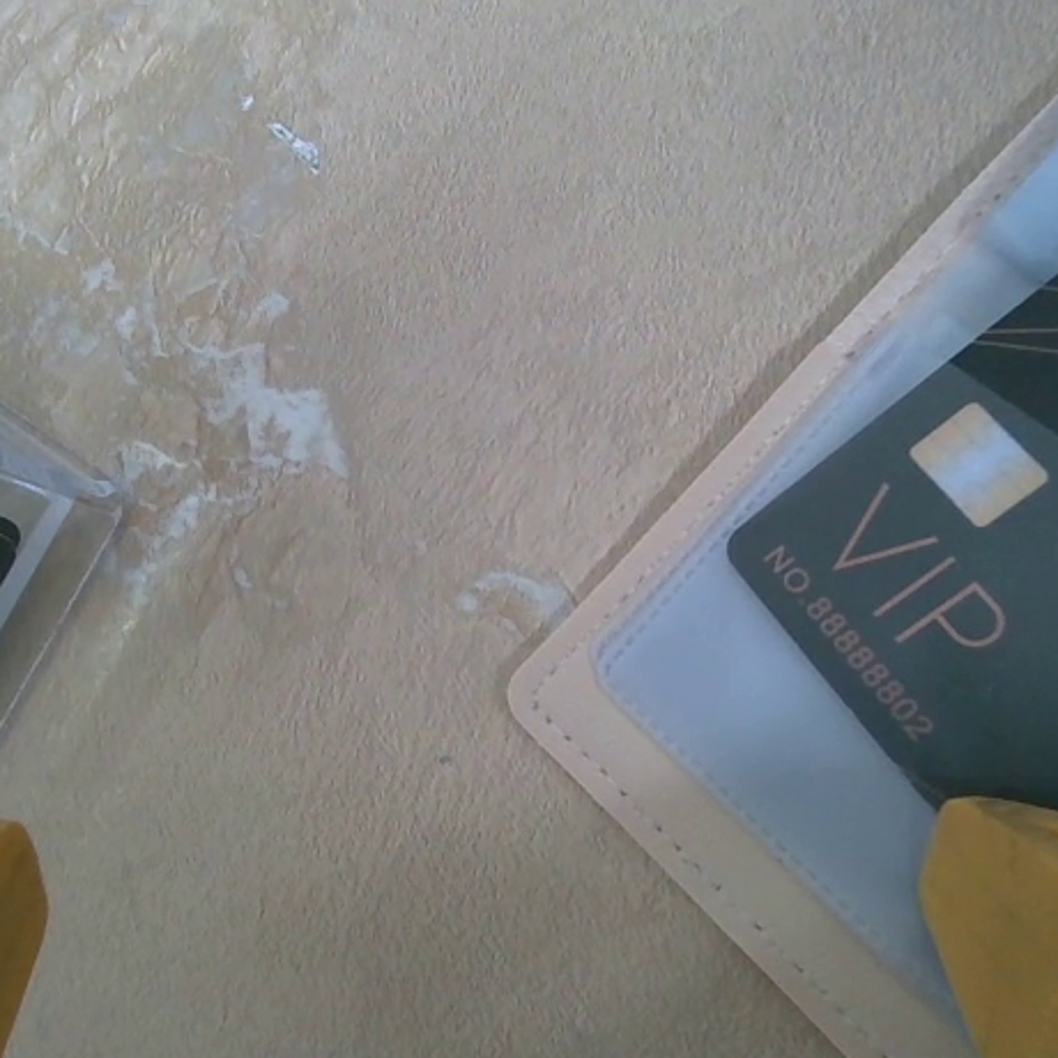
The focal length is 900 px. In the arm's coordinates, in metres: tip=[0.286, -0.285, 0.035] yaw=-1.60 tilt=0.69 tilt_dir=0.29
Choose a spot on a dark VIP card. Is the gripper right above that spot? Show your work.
Dark VIP card: at (994, 599)
Going straight down, the gripper lands at: (512, 823)
Gap right in the picture ≈ 0.053 m
Gap up in the picture ≈ 0.026 m
Picture right, in the arm's axes = (cos(yaw), sin(yaw)) = (cos(-1.60), sin(-1.60)) = (-0.029, -1.000)
Picture up, in the arm's axes = (-sin(yaw), cos(yaw)) = (1.000, -0.029)
Move = gap right × picture right + gap up × picture up = 0.053 × (-0.029, -1.000) + 0.026 × (1.000, -0.029) = (0.024, -0.054) m
New position = tip + move = (0.286, -0.285) + (0.024, -0.054) = (0.310, -0.339) m
Distance to move = √(0.024² + (-0.054)²) = 0.059 m
Lined up (within 0.02 m)? 0.059 ≥ 0.02, so no
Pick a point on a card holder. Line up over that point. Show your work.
Card holder: at (707, 688)
Going straight down, the gripper lands at: (512, 823)
Gap right in the picture ≈ 0.024 m
Gap up in the picture ≈ 0.017 m
Picture right, in the arm's axes = (cos(yaw), sin(yaw)) = (cos(-1.60), sin(-1.60)) = (-0.029, -1.000)
Picture up, in the arm's axes = (-sin(yaw), cos(yaw)) = (1.000, -0.029)
Move = gap right × picture right + gap up × picture up = 0.024 × (-0.029, -1.000) + 0.017 × (1.000, -0.029) = (0.016, -0.024) m
New position = tip + move = (0.286, -0.285) + (0.016, -0.024) = (0.302, -0.309) m
Distance to move = √(0.016² + (-0.024)²) = 0.029 m
Already lined up (within 0.02 m)? 0.029 ≥ 0.02, so no
